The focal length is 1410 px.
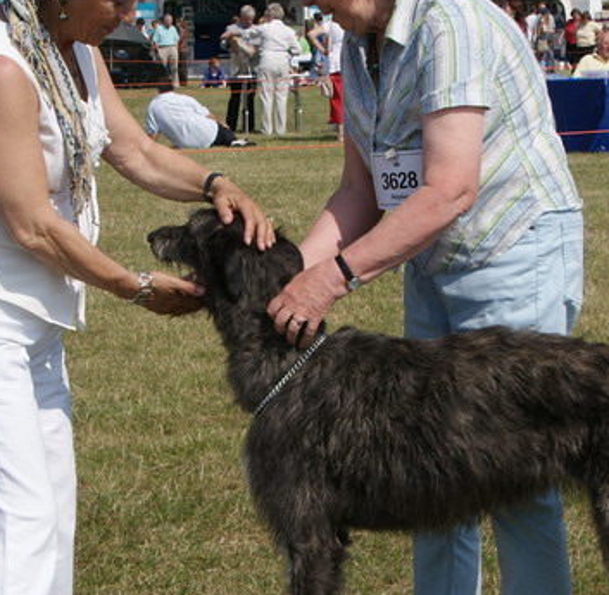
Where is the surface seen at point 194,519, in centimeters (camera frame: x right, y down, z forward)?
(-47, 94, 592)

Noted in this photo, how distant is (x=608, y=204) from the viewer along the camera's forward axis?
13648 mm

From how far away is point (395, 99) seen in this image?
3794 millimetres

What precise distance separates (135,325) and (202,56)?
142 ft

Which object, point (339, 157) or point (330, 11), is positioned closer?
point (330, 11)

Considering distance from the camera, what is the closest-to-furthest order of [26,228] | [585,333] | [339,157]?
[26,228], [585,333], [339,157]

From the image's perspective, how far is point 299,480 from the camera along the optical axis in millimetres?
3767

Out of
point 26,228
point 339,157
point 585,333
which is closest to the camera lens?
point 26,228

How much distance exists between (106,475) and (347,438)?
2940mm

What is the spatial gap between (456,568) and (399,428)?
754mm

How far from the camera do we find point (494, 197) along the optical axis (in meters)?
3.78

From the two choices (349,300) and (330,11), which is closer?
(330,11)

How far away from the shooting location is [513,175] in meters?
3.78

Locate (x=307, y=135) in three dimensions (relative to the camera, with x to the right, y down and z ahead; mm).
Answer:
(57, -2631, 23012)

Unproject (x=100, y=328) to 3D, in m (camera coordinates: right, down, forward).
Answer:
(-1.33, 0.20, 9.26)

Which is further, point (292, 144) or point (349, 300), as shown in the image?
point (292, 144)

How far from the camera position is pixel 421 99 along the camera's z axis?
3671 millimetres

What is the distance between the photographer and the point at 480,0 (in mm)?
3803

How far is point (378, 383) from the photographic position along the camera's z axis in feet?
12.3

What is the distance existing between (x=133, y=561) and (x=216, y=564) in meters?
0.34

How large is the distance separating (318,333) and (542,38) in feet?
122

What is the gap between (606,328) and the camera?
8.72 metres

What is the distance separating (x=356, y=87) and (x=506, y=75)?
1.57 ft
